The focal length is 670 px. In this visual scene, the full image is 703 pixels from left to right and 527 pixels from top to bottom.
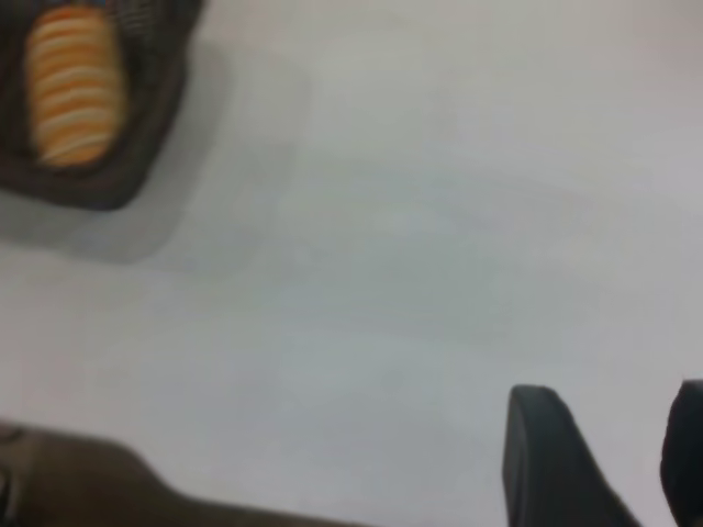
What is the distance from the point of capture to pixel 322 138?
0.50m

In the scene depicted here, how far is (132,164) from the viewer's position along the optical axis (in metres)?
0.42

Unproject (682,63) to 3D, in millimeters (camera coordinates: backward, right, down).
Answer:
(-542, 271, -166)

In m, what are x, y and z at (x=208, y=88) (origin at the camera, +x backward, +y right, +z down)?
(-0.519, -0.106, -0.140)

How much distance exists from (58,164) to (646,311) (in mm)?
382

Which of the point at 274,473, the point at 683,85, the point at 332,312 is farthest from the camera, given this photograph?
the point at 683,85

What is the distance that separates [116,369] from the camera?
0.42m

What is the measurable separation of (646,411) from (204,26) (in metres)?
0.43

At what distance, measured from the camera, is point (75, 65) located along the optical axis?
44.8 centimetres

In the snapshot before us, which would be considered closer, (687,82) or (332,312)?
(332,312)

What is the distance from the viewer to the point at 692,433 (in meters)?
0.12

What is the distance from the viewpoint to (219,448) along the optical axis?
40.3 centimetres

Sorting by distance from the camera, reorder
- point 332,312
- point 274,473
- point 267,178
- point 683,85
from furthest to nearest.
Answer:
point 683,85, point 267,178, point 332,312, point 274,473

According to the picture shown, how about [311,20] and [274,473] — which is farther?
[311,20]

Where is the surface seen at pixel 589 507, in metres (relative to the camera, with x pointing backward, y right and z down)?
(-0.086, 0.031, 0.031)

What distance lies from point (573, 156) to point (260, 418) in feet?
0.97

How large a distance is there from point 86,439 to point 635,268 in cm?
37.3

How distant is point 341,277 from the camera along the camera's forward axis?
45.4 cm

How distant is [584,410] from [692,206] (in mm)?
178

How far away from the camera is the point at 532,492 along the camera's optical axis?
9.4 centimetres

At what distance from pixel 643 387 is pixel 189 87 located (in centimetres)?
38.8

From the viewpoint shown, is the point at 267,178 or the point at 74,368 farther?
the point at 267,178

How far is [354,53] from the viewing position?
538 mm
